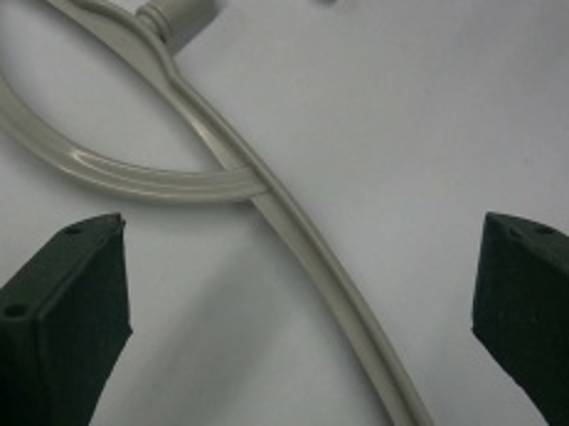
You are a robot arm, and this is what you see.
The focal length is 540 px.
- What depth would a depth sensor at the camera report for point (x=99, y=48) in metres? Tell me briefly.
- Roughly 0.169 metres.
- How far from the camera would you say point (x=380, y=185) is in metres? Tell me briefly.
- About 0.169 metres.
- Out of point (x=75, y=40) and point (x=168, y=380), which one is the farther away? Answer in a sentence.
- Point (x=75, y=40) is deeper.
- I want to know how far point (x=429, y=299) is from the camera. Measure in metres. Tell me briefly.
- Roughly 0.161 metres.
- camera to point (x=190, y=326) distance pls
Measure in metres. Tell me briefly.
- About 0.150 metres.
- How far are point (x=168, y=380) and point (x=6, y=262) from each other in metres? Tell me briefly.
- Around 0.056 metres.
